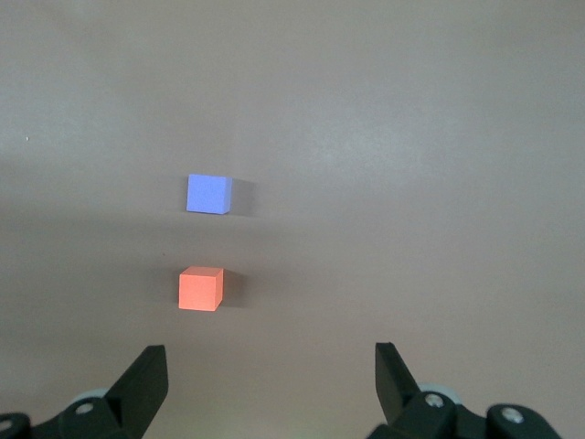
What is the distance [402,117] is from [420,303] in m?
0.336

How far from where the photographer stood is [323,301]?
2.149 ft

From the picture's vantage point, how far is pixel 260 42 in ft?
1.964

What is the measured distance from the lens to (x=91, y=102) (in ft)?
2.031

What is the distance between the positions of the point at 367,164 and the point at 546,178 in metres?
0.314

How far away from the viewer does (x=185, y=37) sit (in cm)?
60.1

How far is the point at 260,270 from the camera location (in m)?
0.650

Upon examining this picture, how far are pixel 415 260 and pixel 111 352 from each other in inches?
23.79

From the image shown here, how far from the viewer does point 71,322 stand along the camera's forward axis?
0.673m

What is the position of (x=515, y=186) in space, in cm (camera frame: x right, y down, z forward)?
(38.8, -6.1, 61.8)

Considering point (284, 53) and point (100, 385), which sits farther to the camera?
point (100, 385)

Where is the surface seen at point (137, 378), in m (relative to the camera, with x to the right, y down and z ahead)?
(-0.055, 0.055, 0.123)

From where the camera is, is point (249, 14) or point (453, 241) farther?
point (453, 241)

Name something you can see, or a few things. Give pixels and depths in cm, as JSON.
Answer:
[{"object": "bright orange-red matte cube", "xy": [200, 287], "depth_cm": 59.6}, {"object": "violet-purple matte cube", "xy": [207, 194], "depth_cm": 57.2}]

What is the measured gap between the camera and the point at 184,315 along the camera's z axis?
666mm

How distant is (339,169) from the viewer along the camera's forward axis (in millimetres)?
623

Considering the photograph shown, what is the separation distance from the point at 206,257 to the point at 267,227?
0.127 meters

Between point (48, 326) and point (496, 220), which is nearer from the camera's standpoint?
point (496, 220)
